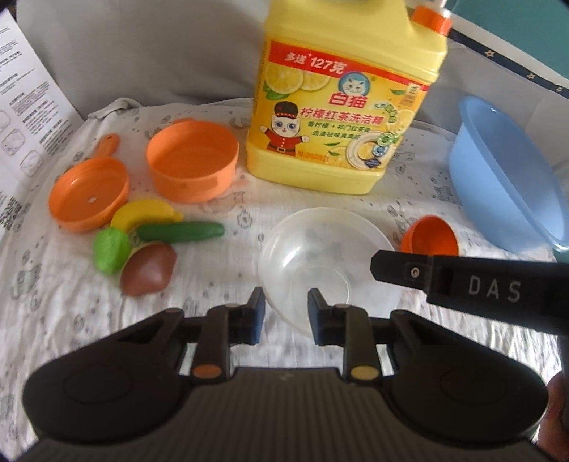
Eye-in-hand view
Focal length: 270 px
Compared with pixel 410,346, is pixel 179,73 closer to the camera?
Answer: No.
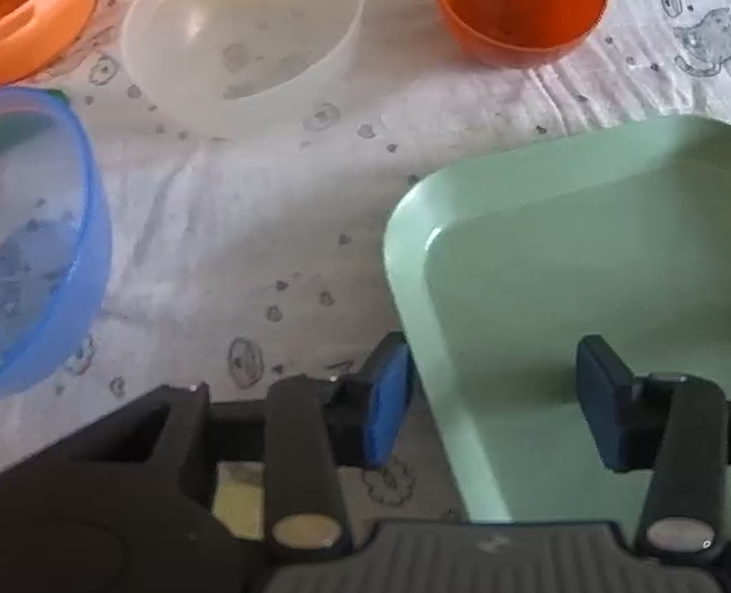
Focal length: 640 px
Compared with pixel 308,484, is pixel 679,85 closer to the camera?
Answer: No.
